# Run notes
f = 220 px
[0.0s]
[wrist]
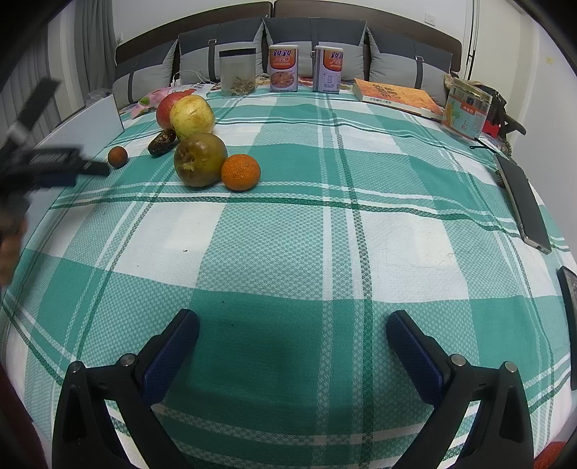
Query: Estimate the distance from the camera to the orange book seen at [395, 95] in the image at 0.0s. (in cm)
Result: roughly 38.1 centimetres
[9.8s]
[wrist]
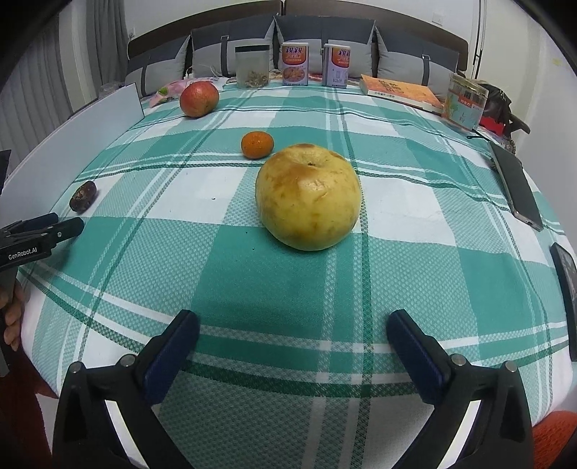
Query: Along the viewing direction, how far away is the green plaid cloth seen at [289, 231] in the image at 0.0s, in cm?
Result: roughly 14.8 centimetres
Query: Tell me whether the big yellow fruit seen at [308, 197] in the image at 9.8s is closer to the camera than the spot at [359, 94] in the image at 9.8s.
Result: yep
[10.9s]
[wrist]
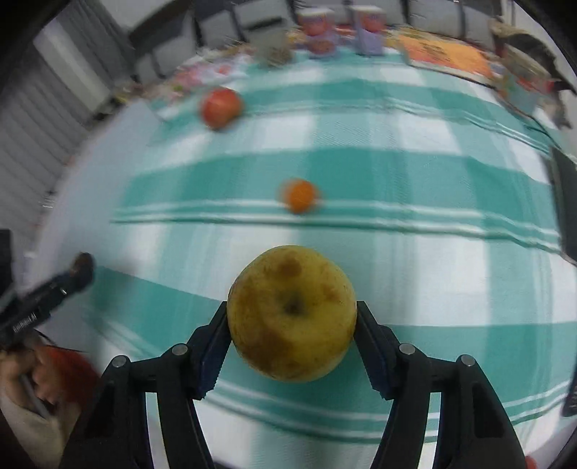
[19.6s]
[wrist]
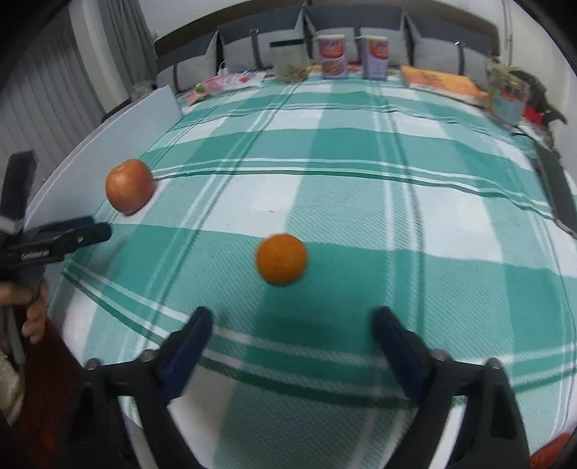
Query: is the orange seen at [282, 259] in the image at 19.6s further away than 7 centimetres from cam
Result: yep
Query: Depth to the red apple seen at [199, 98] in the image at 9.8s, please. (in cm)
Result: roughly 27.2 centimetres
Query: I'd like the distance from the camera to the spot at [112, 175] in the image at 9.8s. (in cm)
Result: roughly 21.3 centimetres
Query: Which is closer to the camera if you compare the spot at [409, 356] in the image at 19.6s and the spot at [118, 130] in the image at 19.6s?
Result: the spot at [409, 356] in the image at 19.6s
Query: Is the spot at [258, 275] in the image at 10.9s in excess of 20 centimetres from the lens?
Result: nope
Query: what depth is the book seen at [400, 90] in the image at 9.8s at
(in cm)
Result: roughly 39.4 centimetres
